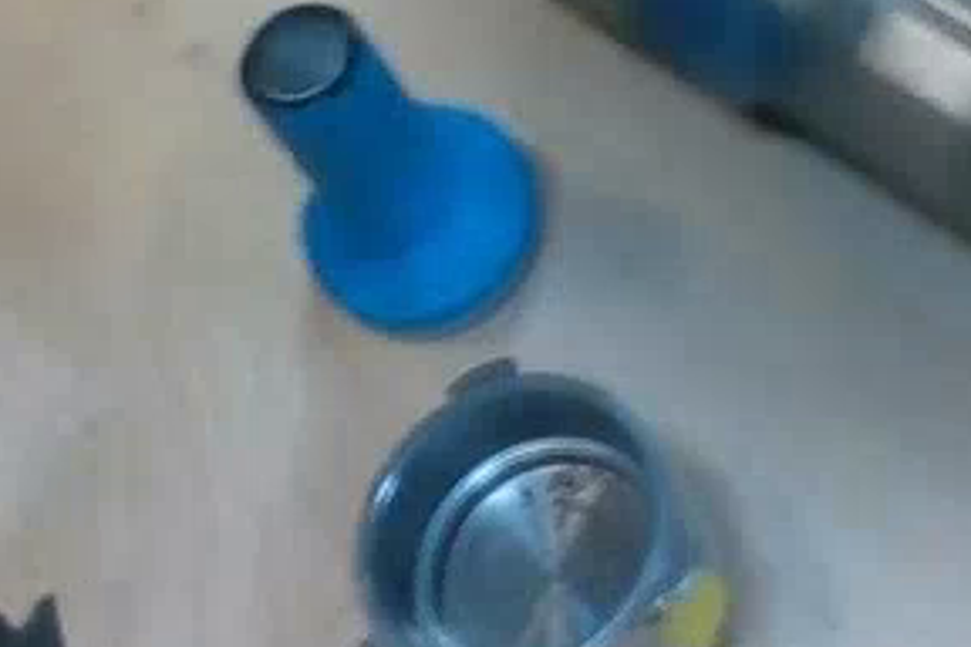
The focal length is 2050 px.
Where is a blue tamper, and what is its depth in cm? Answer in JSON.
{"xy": [389, 190], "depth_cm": 39.2}
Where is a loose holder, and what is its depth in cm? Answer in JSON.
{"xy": [510, 544], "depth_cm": 37.4}
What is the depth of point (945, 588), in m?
0.37
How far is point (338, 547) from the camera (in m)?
0.41
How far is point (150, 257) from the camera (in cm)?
45.5
